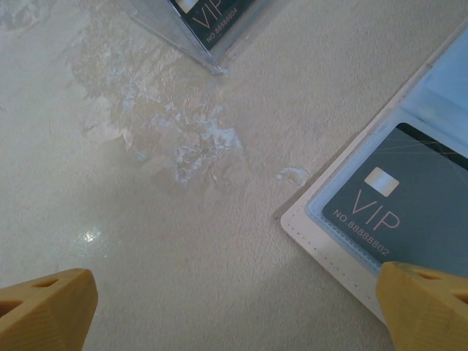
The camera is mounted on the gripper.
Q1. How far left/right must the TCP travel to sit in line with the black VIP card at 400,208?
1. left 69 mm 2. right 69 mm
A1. 2. right 69 mm

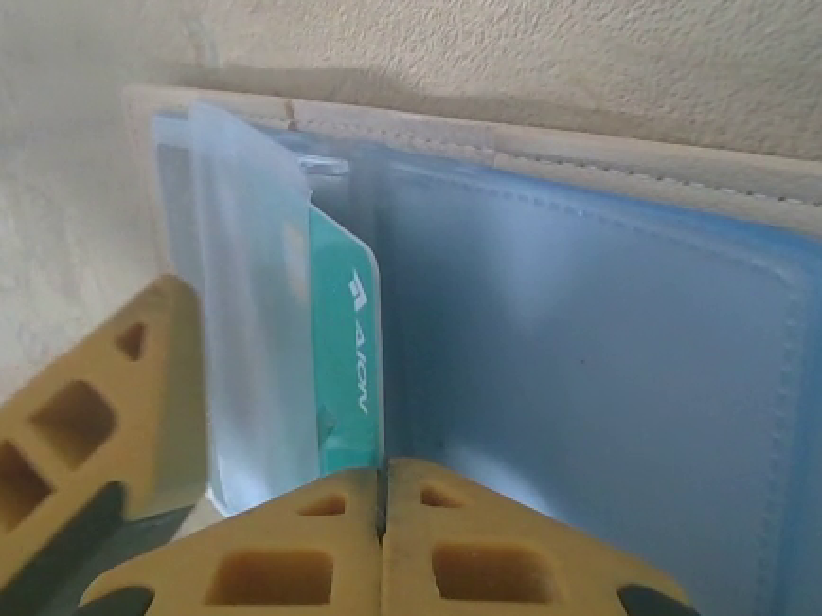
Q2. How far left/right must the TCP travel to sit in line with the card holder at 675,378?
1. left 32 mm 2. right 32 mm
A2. 2. right 32 mm

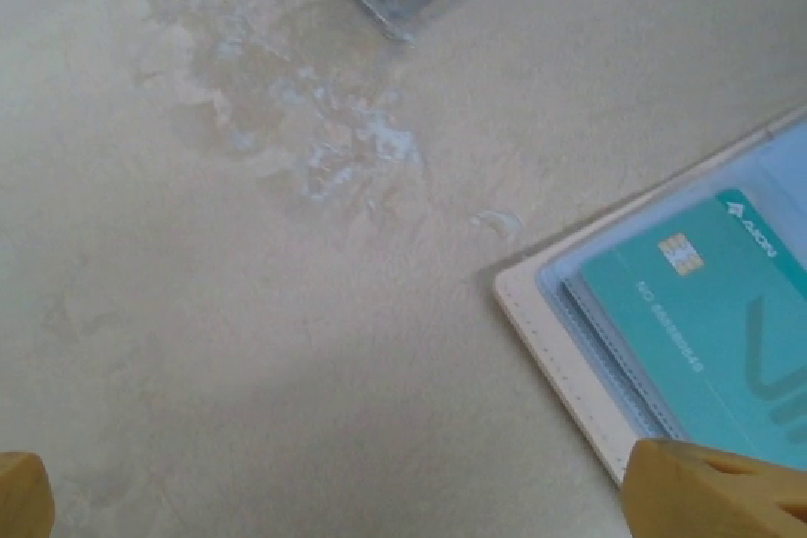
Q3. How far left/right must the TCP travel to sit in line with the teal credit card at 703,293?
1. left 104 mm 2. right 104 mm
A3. 2. right 104 mm

